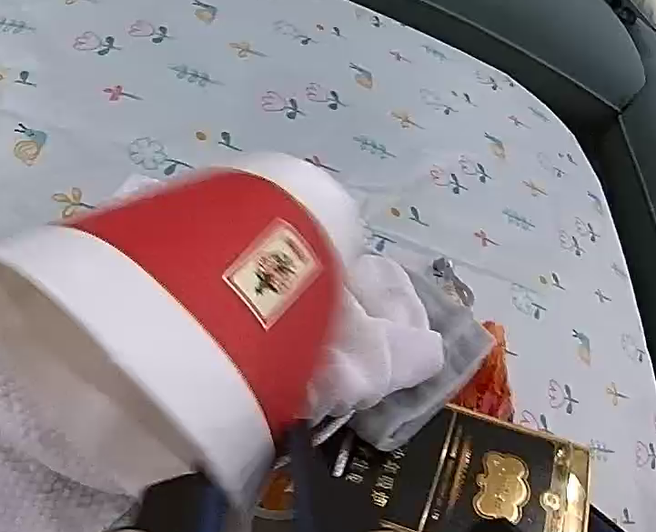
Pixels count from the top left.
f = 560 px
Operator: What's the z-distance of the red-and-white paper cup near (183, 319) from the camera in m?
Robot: 0.104 metres
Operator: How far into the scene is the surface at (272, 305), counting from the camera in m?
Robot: 0.121 metres
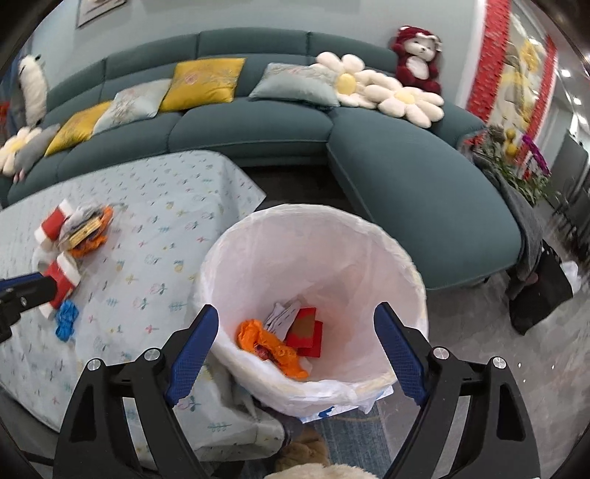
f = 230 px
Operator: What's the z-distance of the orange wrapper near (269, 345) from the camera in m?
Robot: 0.346 metres
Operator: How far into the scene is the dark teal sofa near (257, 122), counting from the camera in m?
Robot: 0.819 metres
